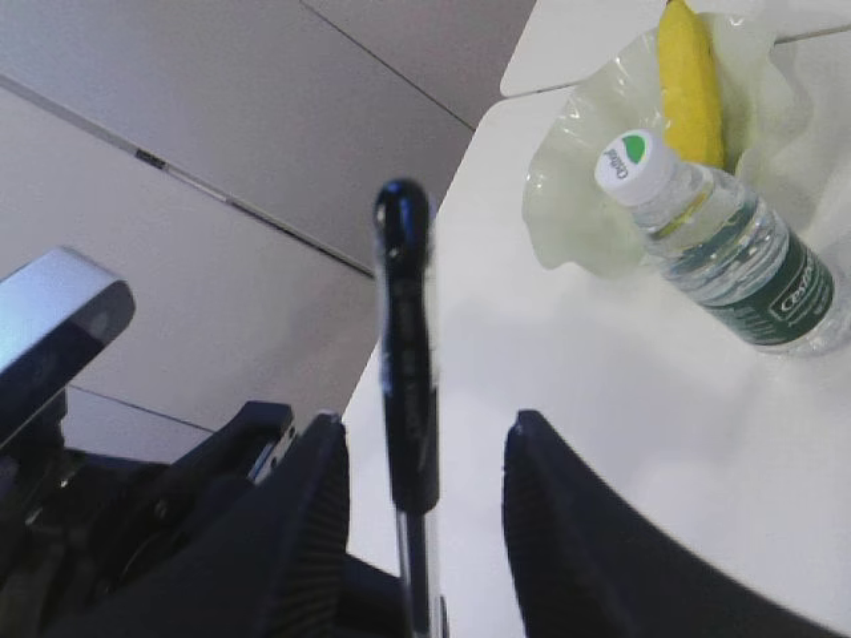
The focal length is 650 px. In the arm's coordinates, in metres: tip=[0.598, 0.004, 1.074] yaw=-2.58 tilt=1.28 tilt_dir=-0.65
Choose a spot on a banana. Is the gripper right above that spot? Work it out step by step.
Banana: pixel (692, 81)
Where the gripper would land: (421, 430)
Error right in the image: about 0.011 m
Error up in the image: about 0.363 m
Image right, in the arm's axes = (cos(yaw), sin(yaw)) = (cos(-2.58), sin(-2.58)) = (-0.846, -0.533)
Image up, in the arm's axes = (-sin(yaw), cos(yaw)) = (0.533, -0.846)
Move = error right * image right + error up * image up = 0.011 * (-0.846, -0.533) + 0.363 * (0.533, -0.846) = (0.184, -0.313) m
Target = tip + move = (0.598, 0.004) + (0.184, -0.313) = (0.782, -0.309) m
Length of the move = sqrt(0.184^2 + (-0.313)^2) = 0.363 m
Lined up (within 0.02 m)? 0.363 >= 0.02, so no
